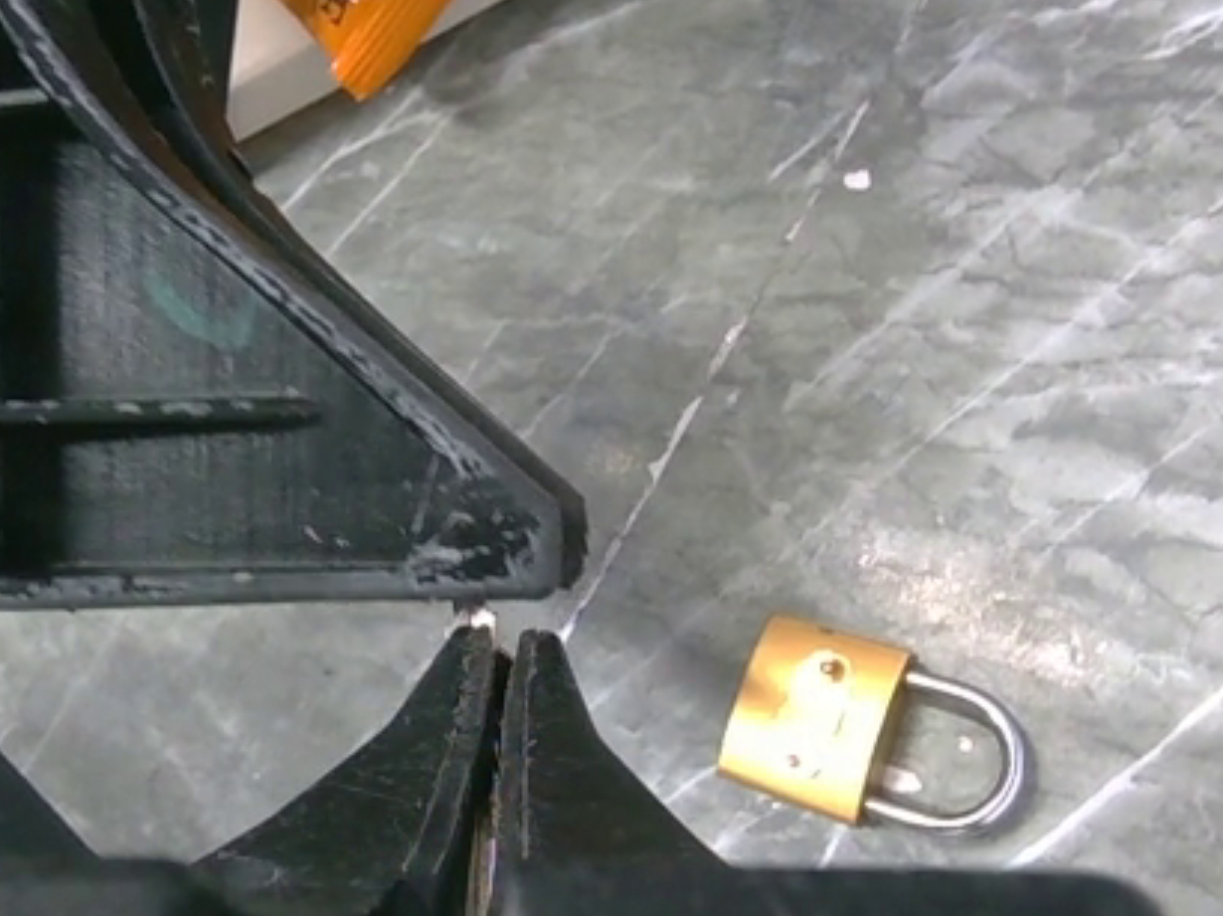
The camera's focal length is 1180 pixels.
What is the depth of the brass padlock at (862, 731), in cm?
22.3
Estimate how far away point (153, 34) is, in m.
0.173
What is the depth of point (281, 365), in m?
0.146
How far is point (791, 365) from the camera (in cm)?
27.7
